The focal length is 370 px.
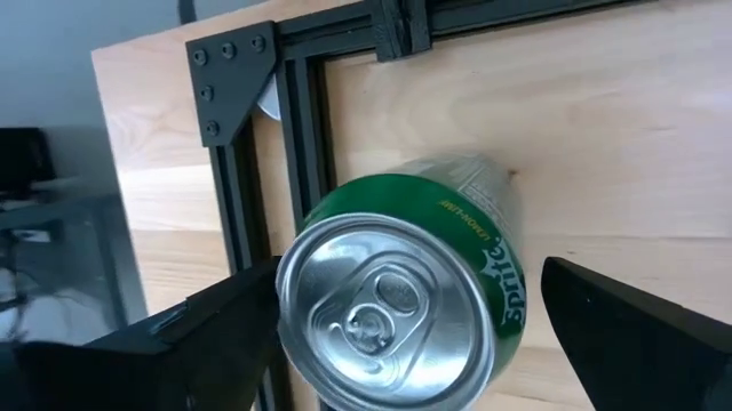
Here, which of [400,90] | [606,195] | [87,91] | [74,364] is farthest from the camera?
[87,91]

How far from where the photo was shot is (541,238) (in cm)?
18.8

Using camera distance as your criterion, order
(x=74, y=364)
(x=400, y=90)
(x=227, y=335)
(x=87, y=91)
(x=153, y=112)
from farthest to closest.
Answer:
(x=87, y=91) > (x=153, y=112) > (x=400, y=90) > (x=227, y=335) > (x=74, y=364)

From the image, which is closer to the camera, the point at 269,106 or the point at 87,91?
the point at 269,106

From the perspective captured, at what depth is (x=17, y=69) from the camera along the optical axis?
62.40 inches

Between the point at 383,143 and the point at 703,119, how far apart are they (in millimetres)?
143

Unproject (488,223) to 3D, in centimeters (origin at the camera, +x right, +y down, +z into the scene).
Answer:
(3.3, 0.4, 10.3)

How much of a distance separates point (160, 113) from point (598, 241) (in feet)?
0.928

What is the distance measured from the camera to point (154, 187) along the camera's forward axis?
27.9cm

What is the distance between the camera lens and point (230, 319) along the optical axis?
0.243 feet

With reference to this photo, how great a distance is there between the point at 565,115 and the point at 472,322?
12.6cm

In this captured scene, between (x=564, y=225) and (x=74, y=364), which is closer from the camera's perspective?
(x=74, y=364)

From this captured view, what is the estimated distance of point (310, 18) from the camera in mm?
188

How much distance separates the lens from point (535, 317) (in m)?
0.198

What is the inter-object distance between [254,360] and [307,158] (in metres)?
0.140

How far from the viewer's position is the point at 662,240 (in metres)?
0.168

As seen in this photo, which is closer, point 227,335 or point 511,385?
point 227,335

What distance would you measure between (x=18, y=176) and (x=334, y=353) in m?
2.149

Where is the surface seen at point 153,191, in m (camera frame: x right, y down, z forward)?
(-0.164, -0.014, 0.280)

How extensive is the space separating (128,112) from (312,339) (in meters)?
0.256

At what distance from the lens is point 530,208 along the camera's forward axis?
0.187 metres

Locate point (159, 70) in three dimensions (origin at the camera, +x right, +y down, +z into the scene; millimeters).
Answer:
(-143, -95, 250)

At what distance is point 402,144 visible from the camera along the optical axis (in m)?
0.206
